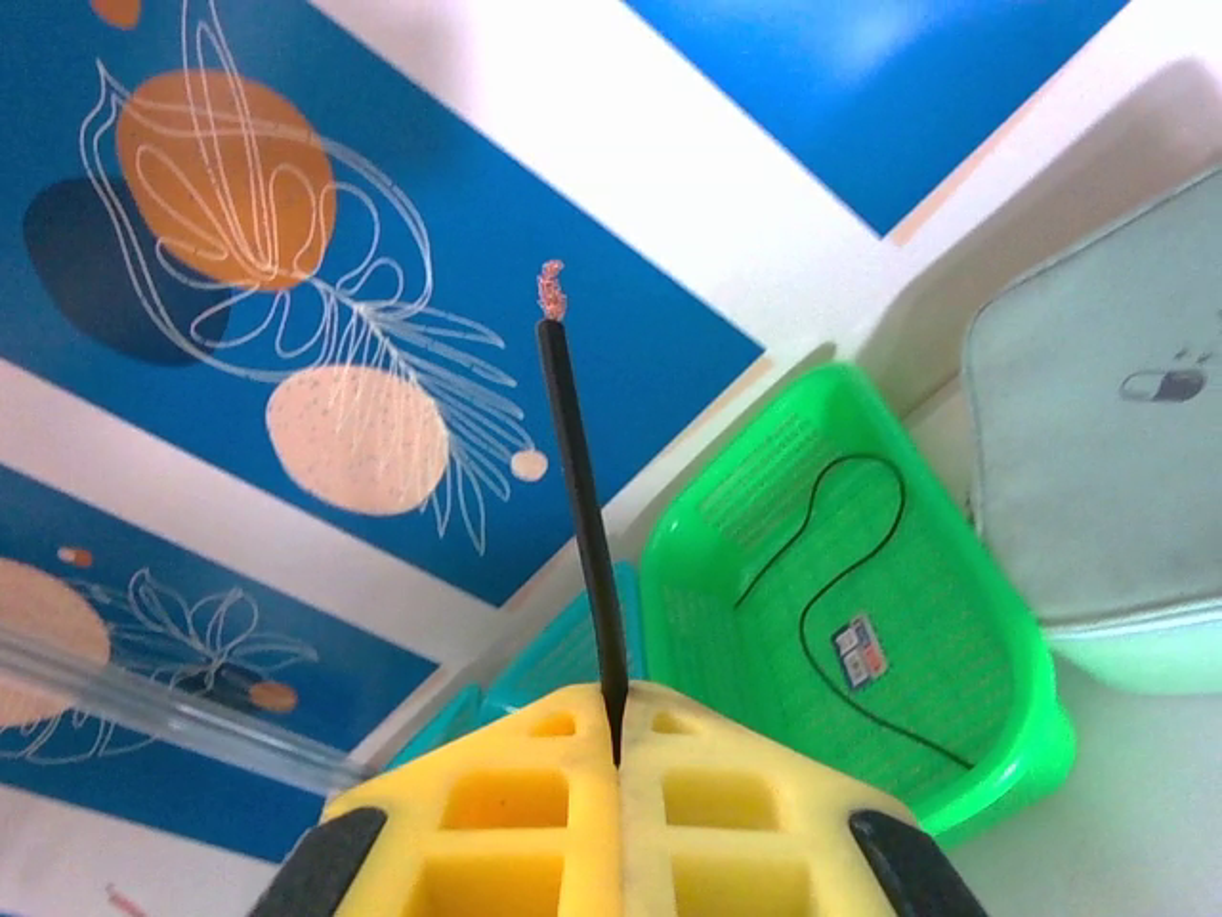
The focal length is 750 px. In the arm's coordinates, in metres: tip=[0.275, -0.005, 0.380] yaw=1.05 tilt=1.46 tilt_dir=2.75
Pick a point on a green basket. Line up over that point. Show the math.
Green basket: at (995, 767)
Going straight down, the gripper lands: right of the image
Error right in the image ≈ -0.070 m
Error up in the image ≈ 0.130 m
Image right, in the arm's axes = (cos(yaw), sin(yaw)) = (cos(1.05), sin(1.05)) = (0.498, 0.867)
Image up, in the arm's axes = (-sin(yaw), cos(yaw)) = (-0.867, 0.498)
Move = error right · image right + error up · image up = -0.070 · (0.498, 0.867) + 0.130 · (-0.867, 0.498) = (-0.148, 0.004) m
Goal = tip + move = (0.275, -0.005) + (-0.148, 0.004) = (0.127, -0.001) m
Distance to move = √((-0.148)² + 0.004²) = 0.148 m
Lined up before the move (within 0.02 m)? 0.148 ≥ 0.02, so no
